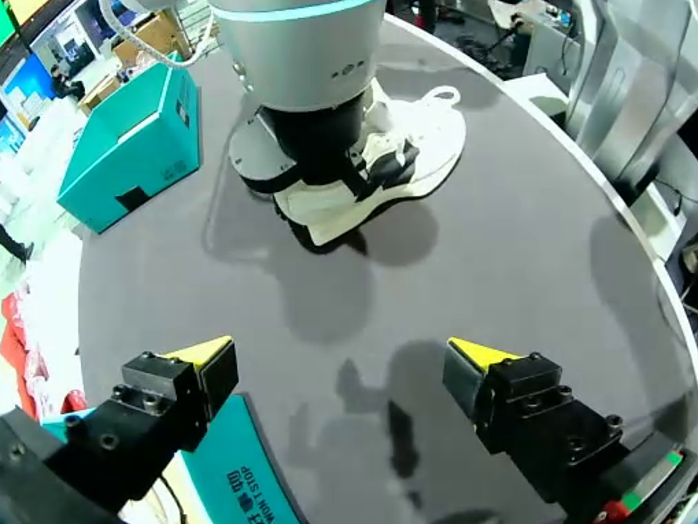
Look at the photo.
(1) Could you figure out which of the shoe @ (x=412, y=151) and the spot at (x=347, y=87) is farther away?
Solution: The shoe @ (x=412, y=151)
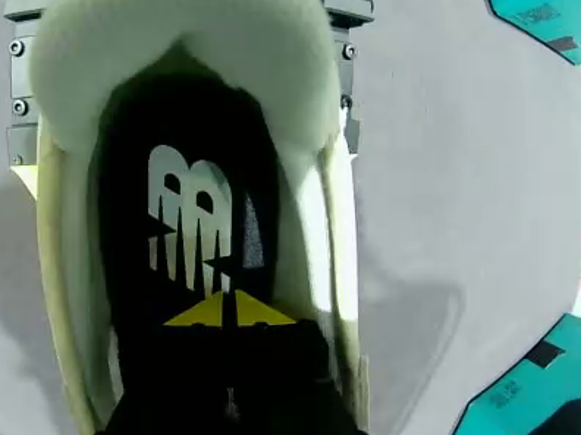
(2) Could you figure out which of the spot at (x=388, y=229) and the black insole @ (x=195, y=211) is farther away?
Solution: The spot at (x=388, y=229)
